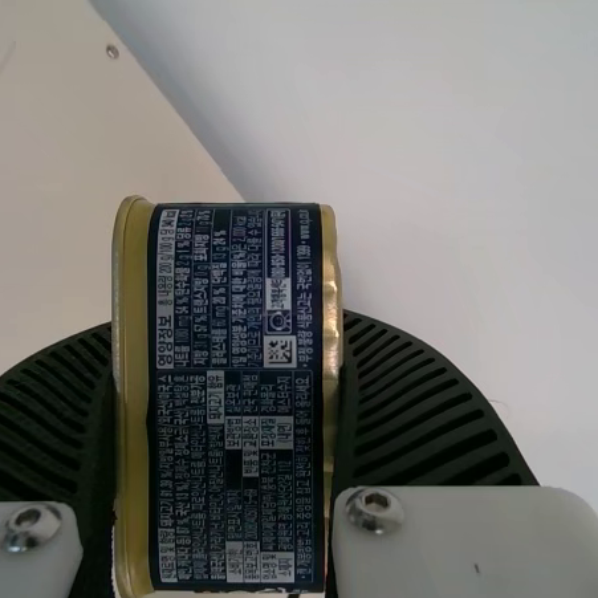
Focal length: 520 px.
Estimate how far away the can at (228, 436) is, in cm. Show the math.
Real size: about 7.9 cm
Endpoints: (228, 203), (228, 590)
Size in pixels = 590 - 203 = 387 px
Depth = focal length * real size / size in pixels = 520 * 7.9 / 387 = 10.6 cm
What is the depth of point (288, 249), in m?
0.105
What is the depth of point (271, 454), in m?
0.103
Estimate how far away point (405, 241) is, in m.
0.686
